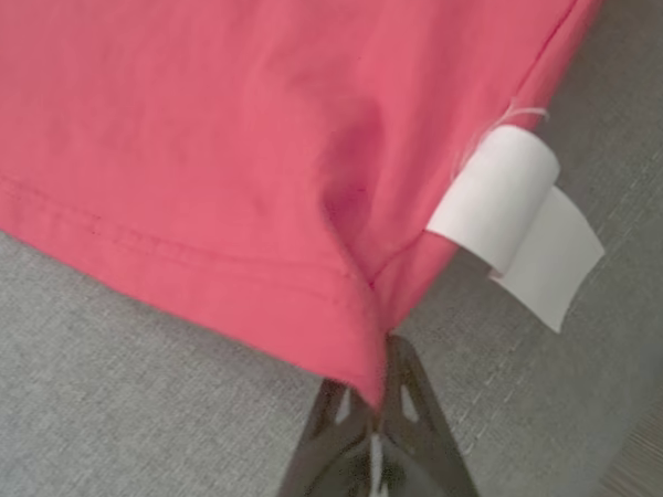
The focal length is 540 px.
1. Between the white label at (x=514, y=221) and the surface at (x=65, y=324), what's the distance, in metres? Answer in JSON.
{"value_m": 0.139}
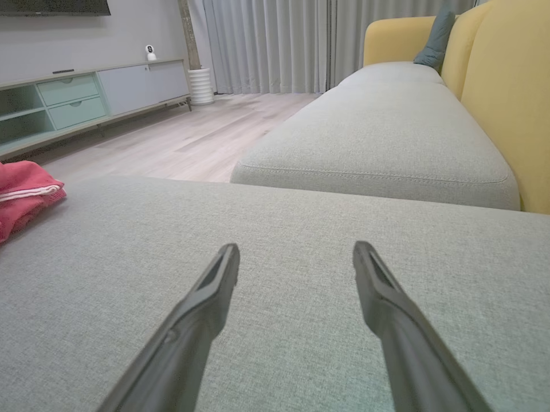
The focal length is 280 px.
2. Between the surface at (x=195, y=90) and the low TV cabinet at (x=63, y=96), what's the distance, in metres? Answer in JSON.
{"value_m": 1.504}
